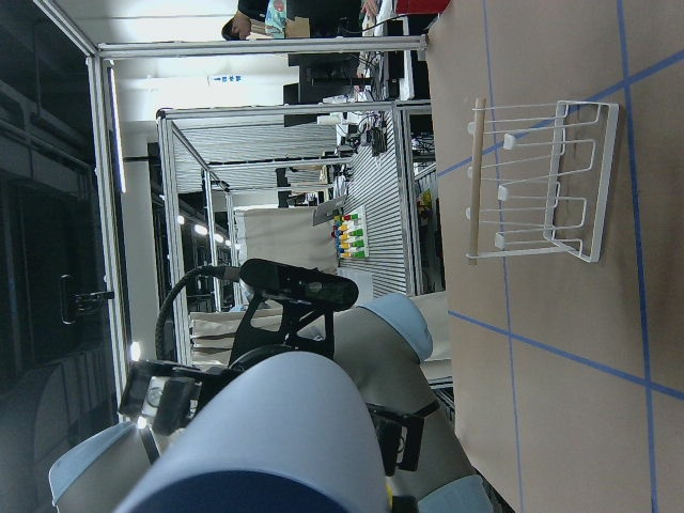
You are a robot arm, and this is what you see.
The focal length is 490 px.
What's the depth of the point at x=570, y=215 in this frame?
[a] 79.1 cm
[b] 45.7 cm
a
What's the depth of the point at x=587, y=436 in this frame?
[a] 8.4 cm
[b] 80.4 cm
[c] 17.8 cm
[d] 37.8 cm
b
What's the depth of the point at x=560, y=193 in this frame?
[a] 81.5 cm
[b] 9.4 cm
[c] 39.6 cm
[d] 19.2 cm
a
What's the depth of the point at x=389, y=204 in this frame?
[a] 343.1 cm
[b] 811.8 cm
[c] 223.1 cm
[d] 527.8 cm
c
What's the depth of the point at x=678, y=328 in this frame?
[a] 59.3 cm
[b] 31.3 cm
a
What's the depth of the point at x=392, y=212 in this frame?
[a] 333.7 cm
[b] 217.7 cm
b
